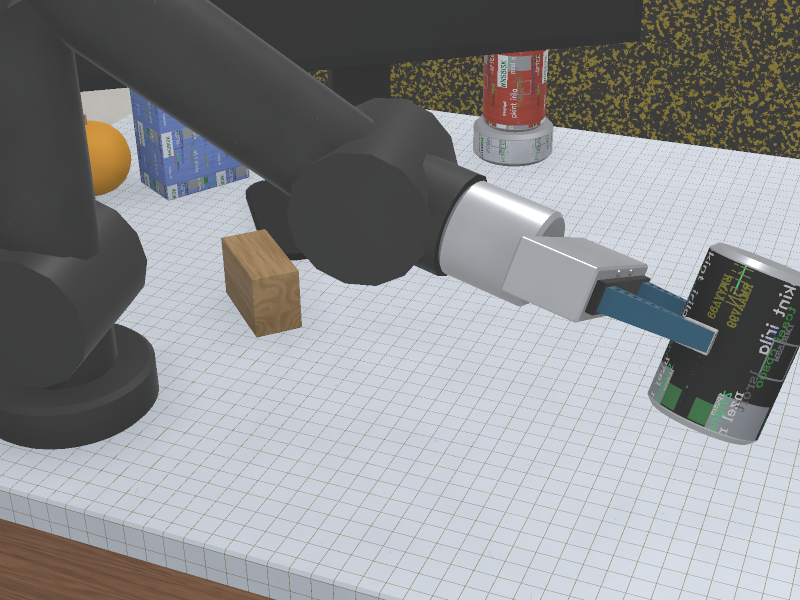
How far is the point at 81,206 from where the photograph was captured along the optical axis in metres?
0.827

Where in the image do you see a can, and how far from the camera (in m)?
(739, 350), 0.745 m

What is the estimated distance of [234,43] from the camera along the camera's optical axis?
788 millimetres

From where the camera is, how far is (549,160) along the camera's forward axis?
4.316 feet

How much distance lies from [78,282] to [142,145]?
0.447 meters

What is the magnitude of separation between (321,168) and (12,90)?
0.199 metres

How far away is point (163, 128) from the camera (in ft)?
3.943

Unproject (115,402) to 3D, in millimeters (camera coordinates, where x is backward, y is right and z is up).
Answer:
(-867, -199, -72)

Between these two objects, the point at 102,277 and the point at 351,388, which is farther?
the point at 351,388

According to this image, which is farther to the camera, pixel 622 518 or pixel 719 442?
pixel 719 442

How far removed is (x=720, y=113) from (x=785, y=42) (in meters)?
0.106

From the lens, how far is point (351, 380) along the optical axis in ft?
3.089

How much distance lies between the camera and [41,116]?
2.559 feet

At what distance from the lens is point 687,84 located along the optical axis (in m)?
1.391

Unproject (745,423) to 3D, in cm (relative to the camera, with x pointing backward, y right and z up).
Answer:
(-75.6, 21.1, -7.5)

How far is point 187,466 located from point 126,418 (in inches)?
2.56

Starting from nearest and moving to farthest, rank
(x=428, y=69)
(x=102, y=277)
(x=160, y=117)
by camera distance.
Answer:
(x=102, y=277) < (x=160, y=117) < (x=428, y=69)

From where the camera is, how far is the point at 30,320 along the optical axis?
2.707ft
